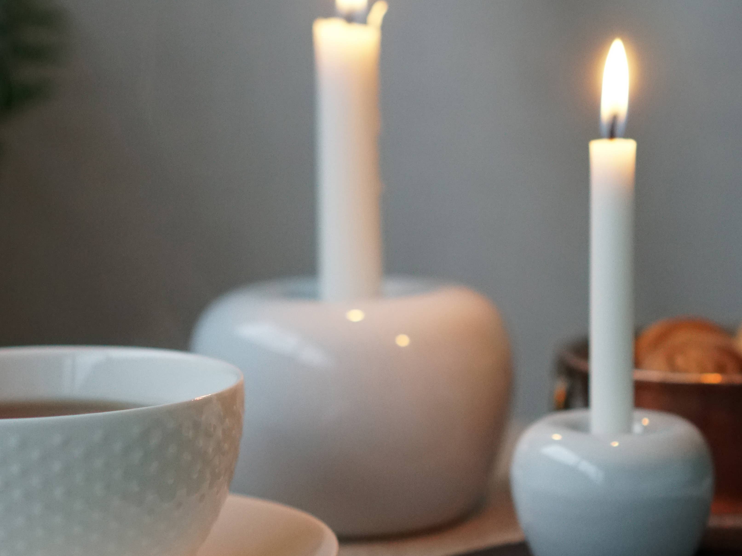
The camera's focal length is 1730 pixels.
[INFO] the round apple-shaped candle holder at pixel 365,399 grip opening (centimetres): 11.6
